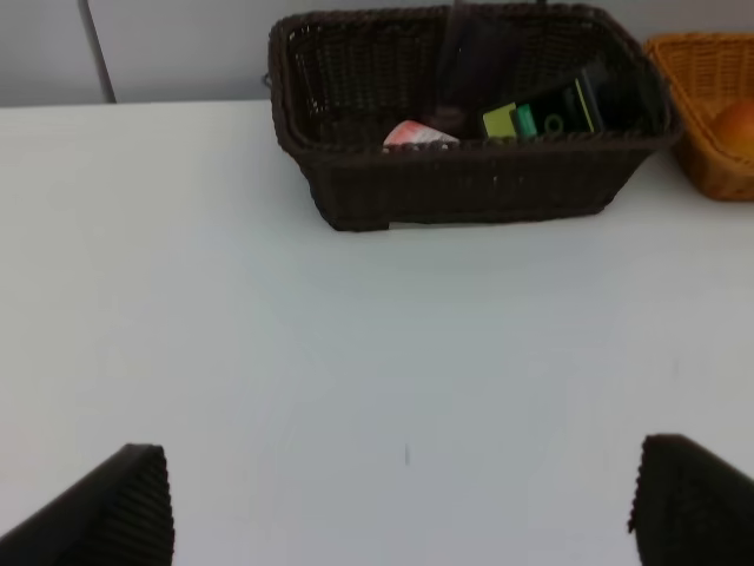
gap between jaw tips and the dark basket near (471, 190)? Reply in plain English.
The Euclidean distance from the gripper fingertips to the dark basket near (471, 190) is 16.9 in.
